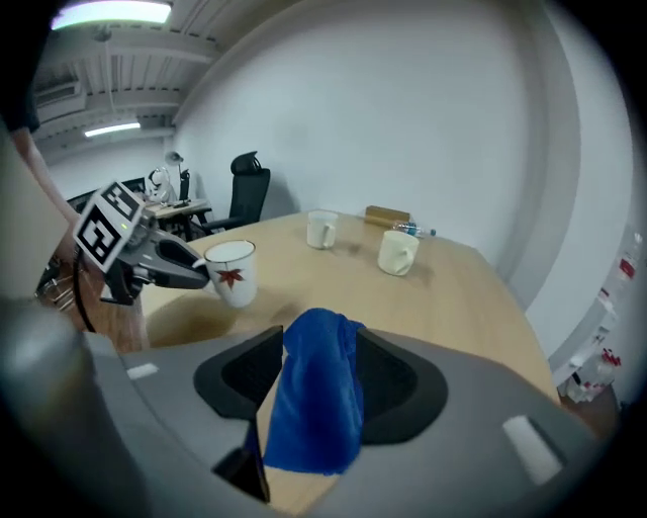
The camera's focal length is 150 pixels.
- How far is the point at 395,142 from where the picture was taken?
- The camera is 0.649 meters from the point at 395,142.
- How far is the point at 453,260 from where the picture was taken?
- The camera is 0.448 meters from the point at 453,260.
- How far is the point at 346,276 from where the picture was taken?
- The camera is 0.331 meters from the point at 346,276.
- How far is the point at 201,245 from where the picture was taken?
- The camera is 0.406 meters from the point at 201,245.
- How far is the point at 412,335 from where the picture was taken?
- The camera is 0.197 meters from the point at 412,335.
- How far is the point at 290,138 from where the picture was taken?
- The camera is 0.921 meters from the point at 290,138.
